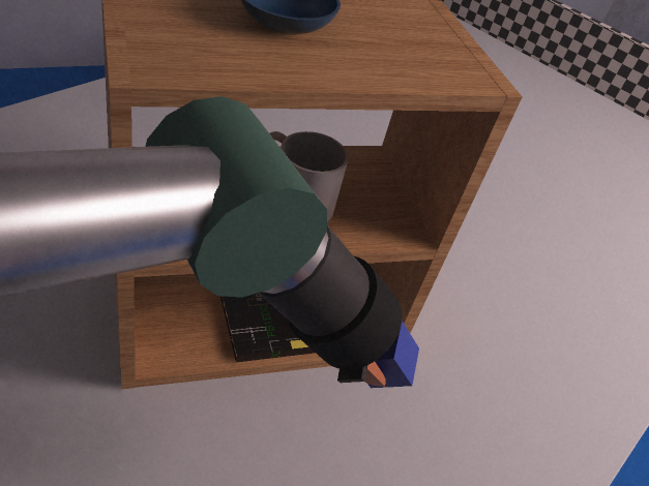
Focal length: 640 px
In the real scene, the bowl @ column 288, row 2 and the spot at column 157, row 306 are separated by 422mm, point to point.
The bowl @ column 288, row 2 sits 636mm from the camera.
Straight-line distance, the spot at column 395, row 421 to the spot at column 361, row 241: 249mm.
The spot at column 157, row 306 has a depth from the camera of 841mm.
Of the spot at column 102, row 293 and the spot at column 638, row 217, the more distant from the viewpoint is the spot at column 638, row 217.
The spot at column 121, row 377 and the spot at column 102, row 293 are 158mm apart.
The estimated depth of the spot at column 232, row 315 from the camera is 837mm.
